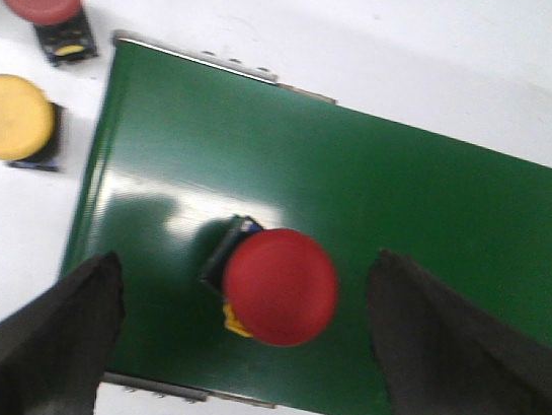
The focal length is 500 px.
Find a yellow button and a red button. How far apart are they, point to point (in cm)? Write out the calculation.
Yellow button: at (6, 118), depth ≈ 22.0 cm
Red button: at (281, 286), depth ≈ 16.3 cm
Offset in the image plane ≈ 13.2 cm
Depth offset = 22.0 − 16.3 = 5.7 cm
Total distance = √(offset in the image plane² + depth offset²) = √(13.2² + 5.7²) = 14.4 cm
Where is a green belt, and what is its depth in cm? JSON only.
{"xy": [398, 195], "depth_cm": 25.4}
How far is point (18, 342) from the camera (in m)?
0.076
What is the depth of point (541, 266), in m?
0.264
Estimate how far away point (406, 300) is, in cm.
10.3
